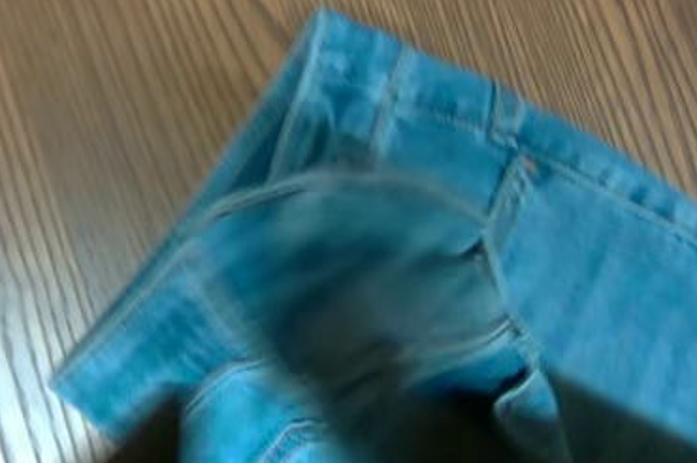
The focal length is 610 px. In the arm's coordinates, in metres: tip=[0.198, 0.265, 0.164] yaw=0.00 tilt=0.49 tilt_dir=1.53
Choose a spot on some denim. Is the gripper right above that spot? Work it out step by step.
Denim: at (669, 367)
Going straight down, the gripper lands at: (297, 289)
Error right in the image ≈ 0.167 m
Error up in the image ≈ -0.034 m
Image right, in the arm's axes = (cos(yaw), sin(yaw)) = (cos(0.00), sin(0.00)) = (1.000, 0.000)
Image up, in the arm's axes = (-sin(yaw), cos(yaw)) = (0.000, 1.000)
Move = error right · image right + error up · image up = 0.167 · (1.000, 0.000) + (-0.034) · (0.000, 1.000) = (0.167, -0.034) m
Target = tip + move = (0.198, 0.265) + (0.167, -0.034) = (0.365, 0.231) m
Length of the move = √(0.167² + (-0.034)²) = 0.170 m
Lined up (within 0.02 m)? 0.170 ≥ 0.02, so no
